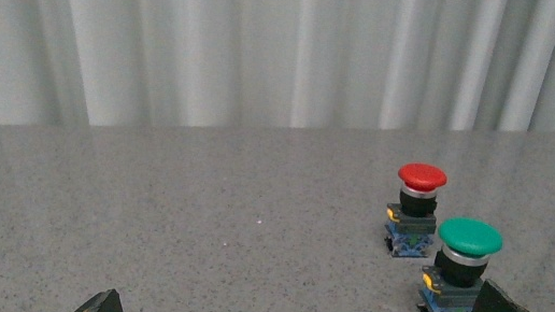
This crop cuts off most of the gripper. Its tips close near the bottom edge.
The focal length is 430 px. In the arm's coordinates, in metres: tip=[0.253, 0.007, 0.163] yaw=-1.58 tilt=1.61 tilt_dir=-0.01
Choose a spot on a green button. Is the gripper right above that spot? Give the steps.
Green button: pixel (468, 236)
Spot straight below the gripper: below the picture
Error right in the picture ≈ 0.131 m
Error up in the picture ≈ 0.152 m
Picture right, in the arm's axes = (cos(yaw), sin(yaw)) = (cos(-1.58), sin(-1.58)) = (-0.009, -1.000)
Picture up, in the arm's axes = (-sin(yaw), cos(yaw)) = (1.000, -0.009)
Move = error right × picture right + error up × picture up = 0.131 × (-0.009, -1.000) + 0.152 × (1.000, -0.009) = (0.151, -0.132) m
Target = tip + move = (0.253, 0.007) + (0.151, -0.132) = (0.404, -0.125) m
Length of the move = √(0.151² + (-0.132)²) = 0.201 m
Lined up (within 0.02 m)? 0.201 ≥ 0.02, so no
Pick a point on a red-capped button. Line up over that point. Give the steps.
Red-capped button: pixel (420, 176)
Spot straight below the gripper: below the picture
Error right in the picture ≈ 0.128 m
Error up in the picture ≈ 0.238 m
Picture right, in the arm's axes = (cos(yaw), sin(yaw)) = (cos(-1.58), sin(-1.58)) = (-0.009, -1.000)
Picture up, in the arm's axes = (-sin(yaw), cos(yaw)) = (1.000, -0.009)
Move = error right × picture right + error up × picture up = 0.128 × (-0.009, -1.000) + 0.238 × (1.000, -0.009) = (0.237, -0.130) m
Target = tip + move = (0.253, 0.007) + (0.237, -0.130) = (0.490, -0.123) m
Length of the move = √(0.237² + (-0.130)²) = 0.270 m
Lined up before moving (within 0.02 m)? 0.270 ≥ 0.02, so no
